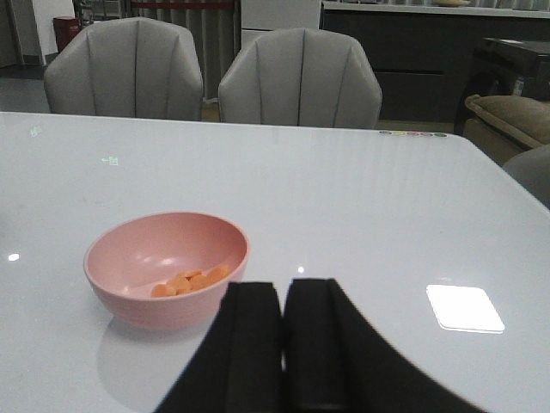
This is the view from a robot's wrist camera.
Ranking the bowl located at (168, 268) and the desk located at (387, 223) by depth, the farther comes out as the desk.
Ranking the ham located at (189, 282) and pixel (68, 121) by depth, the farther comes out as pixel (68, 121).
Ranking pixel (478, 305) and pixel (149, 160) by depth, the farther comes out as pixel (149, 160).
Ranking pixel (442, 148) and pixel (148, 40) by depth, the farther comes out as pixel (148, 40).
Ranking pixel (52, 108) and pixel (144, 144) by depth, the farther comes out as pixel (52, 108).
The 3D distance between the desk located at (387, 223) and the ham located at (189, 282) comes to 11in.
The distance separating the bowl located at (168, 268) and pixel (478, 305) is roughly 11in.
